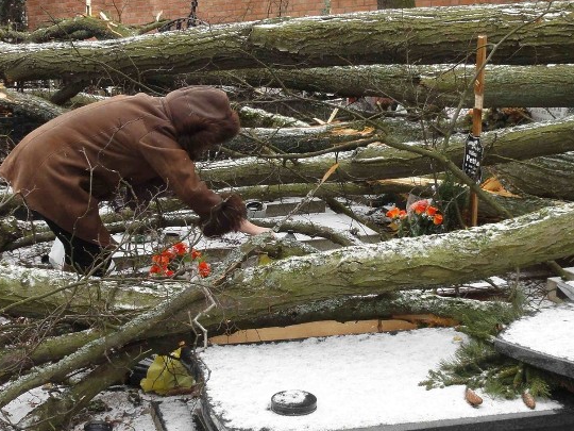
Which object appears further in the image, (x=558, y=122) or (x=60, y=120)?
(x=558, y=122)

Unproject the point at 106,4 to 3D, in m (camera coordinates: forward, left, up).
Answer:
(20.38, 4.20, 4.91)

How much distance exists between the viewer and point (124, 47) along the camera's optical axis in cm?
595

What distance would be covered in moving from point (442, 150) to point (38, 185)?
233 cm

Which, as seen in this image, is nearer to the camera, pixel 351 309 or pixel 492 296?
pixel 351 309

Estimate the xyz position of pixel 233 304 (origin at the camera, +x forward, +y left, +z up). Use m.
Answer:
(3.58, 0.22, -0.37)

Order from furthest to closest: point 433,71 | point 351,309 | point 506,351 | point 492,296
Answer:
point 433,71, point 492,296, point 351,309, point 506,351

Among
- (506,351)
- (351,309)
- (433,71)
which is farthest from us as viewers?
(433,71)

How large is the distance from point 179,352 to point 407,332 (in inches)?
40.8

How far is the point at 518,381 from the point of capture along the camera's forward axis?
10.6 feet

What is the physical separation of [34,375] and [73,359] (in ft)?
0.55

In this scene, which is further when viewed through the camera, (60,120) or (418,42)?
(418,42)

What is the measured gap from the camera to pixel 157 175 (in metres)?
4.32

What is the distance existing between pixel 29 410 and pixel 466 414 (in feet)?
6.51

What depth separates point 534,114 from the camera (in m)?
8.75

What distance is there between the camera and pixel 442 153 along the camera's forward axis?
502 centimetres

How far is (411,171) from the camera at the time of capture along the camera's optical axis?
580cm

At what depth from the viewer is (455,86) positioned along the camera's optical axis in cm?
560

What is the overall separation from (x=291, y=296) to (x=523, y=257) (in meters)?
0.99

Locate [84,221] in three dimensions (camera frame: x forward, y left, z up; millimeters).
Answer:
(4307, 999, -32)

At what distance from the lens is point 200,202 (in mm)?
4125

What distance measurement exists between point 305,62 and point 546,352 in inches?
113

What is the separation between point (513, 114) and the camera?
798cm
